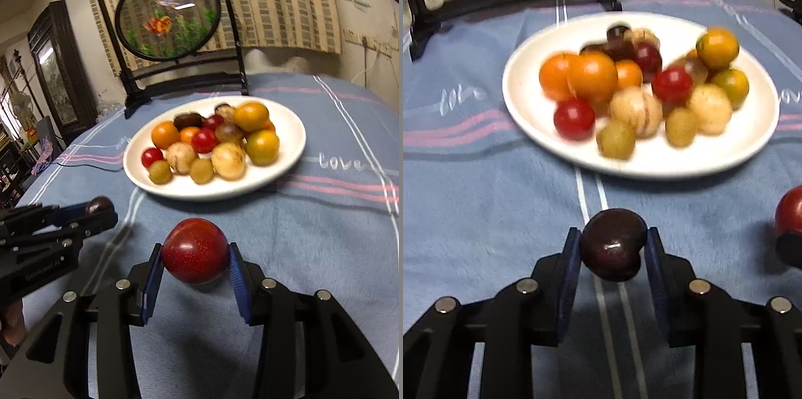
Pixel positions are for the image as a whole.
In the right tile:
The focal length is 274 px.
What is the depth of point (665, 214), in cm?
17.4
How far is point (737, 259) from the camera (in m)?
0.154
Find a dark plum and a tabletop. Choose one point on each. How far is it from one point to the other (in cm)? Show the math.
Dark plum: at (613, 243), depth: about 10.5 cm
Tabletop: at (403, 221), depth: about 15.8 cm
Gap in the image plane: about 15.7 cm
Depth gap = 15.8 - 10.5 = 5.3 cm
Distance = sqrt(gap in the image plane^2 + depth gap^2) = sqrt(15.7^2 + 5.3^2) = 16.6 cm
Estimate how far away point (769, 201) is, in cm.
18.1
